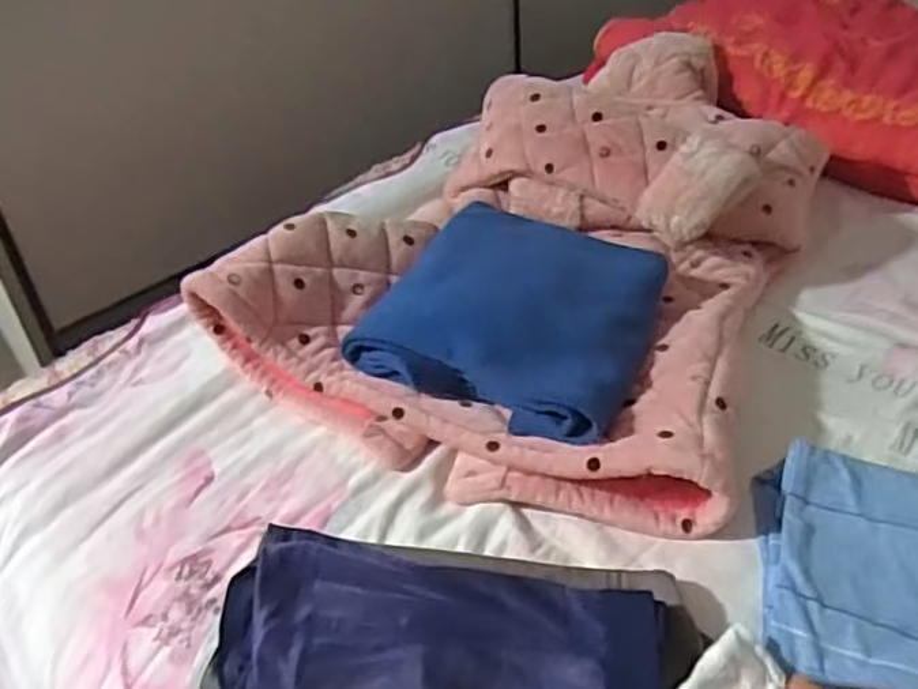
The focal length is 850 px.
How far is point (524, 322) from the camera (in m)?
0.655
